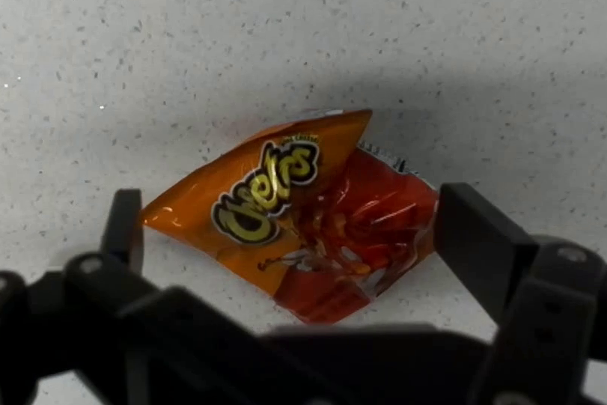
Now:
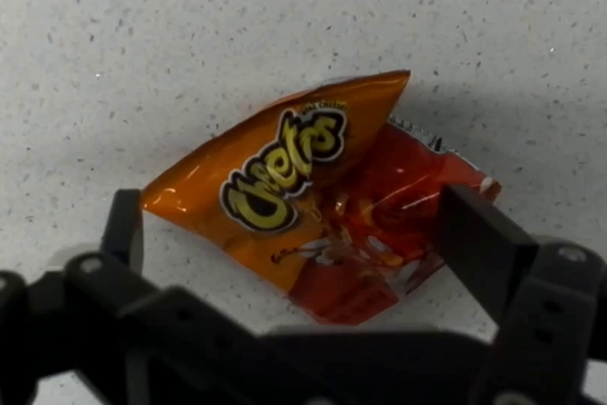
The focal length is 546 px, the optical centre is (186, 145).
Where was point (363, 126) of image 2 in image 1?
[333, 155]
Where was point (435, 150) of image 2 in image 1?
[399, 171]
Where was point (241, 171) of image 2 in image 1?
[229, 194]
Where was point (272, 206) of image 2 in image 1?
[257, 222]
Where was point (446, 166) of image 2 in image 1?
[408, 186]
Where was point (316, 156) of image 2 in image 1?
[294, 181]
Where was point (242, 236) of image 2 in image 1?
[232, 248]
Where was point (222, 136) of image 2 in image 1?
[212, 164]
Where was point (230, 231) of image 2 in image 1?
[221, 243]
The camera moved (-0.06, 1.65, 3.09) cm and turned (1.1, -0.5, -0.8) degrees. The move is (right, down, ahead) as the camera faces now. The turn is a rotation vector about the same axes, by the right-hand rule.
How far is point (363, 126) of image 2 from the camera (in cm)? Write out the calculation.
Same point in image 1: (333, 155)
Lens distortion: small
Corrected for the turn = (333, 155) rotated by (-1.1, 0.5, 0.8) degrees = (338, 168)
Disparity in y = 168 - 126 = 42 px
Pixels from centre = 168 - 145 = 23 px
Depth = (focal length * move down - pixels from centre * move ahead) / disparity = (546 * 1.65 - 23 * 3.09) / 42 = (900.9 - 71.07) / 42 = 829.83 / 42 = 19.8 cm
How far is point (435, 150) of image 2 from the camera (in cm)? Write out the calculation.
Same point in image 1: (399, 171)
Lens distortion: small
Corrected for the turn = (399, 171) rotated by (-1.1, 0.5, 0.8) degrees = (404, 185)
Disparity in y = 185 - 150 = 35 px
Pixels from centre = 185 - 145 = 40 px
Depth = (focal length * move down - pixels from centre * move ahead) / disparity = (546 * 1.65 - 40 * 3.09) / 35 = (900.9 - 123.6) / 35 = 777.3 / 35 = 22.2 cm
